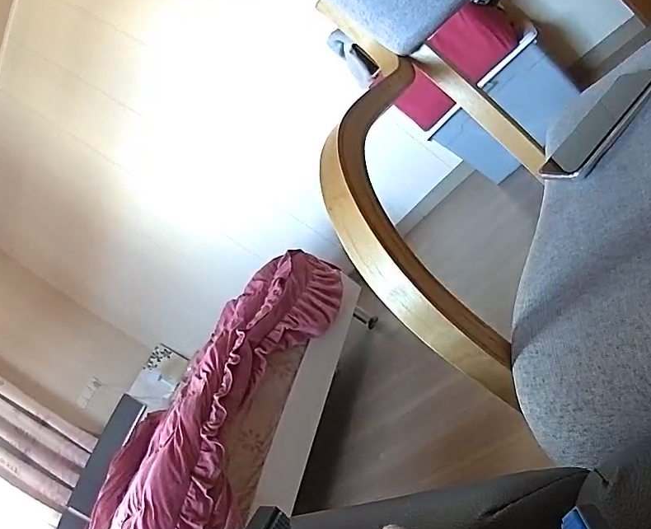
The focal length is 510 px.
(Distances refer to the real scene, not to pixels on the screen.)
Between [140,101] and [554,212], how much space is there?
2.73m

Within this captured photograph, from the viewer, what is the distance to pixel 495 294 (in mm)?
1477

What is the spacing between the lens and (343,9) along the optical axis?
2.098ft

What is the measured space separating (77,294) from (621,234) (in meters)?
4.07

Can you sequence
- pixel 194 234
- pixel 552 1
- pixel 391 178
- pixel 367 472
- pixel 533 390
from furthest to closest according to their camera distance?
1. pixel 194 234
2. pixel 391 178
3. pixel 552 1
4. pixel 367 472
5. pixel 533 390

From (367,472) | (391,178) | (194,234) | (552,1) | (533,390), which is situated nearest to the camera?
(533,390)

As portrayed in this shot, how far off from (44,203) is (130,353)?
1368mm

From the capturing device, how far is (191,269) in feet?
10.83

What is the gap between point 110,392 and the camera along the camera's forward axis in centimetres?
349.6

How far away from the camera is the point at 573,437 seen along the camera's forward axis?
0.27m

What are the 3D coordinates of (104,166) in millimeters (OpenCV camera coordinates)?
(-1411, -674, 2975)

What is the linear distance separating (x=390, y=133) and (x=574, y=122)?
197.3cm

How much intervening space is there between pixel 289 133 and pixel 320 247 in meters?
0.70

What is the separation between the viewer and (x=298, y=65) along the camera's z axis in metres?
2.34

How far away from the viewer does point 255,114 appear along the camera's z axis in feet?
8.36

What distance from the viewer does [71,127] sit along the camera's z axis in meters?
2.86

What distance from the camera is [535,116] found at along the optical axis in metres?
1.76

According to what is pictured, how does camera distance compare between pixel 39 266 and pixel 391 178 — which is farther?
pixel 39 266

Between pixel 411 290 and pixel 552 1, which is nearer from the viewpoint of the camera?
pixel 411 290

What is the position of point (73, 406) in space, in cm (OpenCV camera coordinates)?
(-188.5, 91.0, 328.3)

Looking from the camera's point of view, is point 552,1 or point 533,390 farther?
point 552,1

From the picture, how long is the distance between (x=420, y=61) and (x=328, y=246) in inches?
89.61

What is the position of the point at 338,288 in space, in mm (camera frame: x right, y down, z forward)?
(53, 101, 2114)
